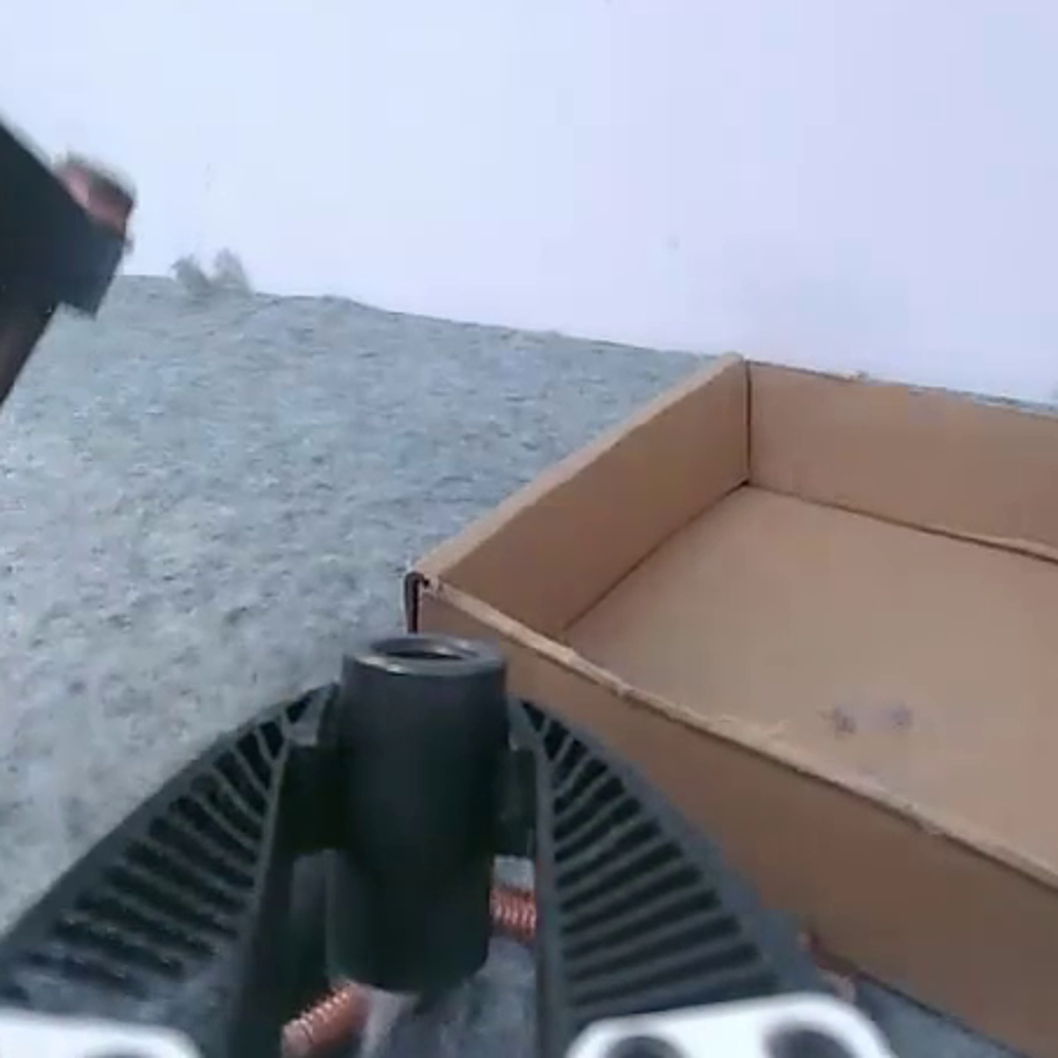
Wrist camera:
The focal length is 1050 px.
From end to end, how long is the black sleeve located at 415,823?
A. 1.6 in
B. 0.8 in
A.
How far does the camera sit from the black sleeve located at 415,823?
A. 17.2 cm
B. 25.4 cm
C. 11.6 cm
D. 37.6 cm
C.
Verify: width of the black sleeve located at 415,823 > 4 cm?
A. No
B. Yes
A.
